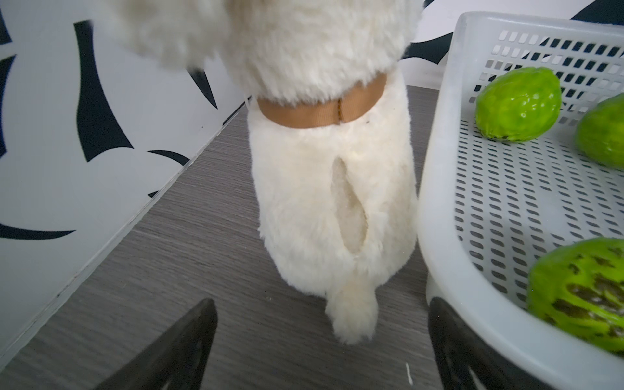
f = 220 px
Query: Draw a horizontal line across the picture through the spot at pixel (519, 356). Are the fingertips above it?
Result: Yes.
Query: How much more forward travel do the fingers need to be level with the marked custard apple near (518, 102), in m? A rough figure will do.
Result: Still 0.17m.
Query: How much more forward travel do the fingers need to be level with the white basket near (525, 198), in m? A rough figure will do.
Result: Still 0.12m.
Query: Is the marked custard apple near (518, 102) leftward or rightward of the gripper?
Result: Right, no doubt.
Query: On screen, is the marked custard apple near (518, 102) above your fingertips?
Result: Yes.
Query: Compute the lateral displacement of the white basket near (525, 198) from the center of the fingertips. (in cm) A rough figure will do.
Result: Maybe 20cm right.
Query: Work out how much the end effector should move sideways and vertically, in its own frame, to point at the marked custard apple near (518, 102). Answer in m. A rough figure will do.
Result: The gripper should go 0.21m right and 0.06m up.
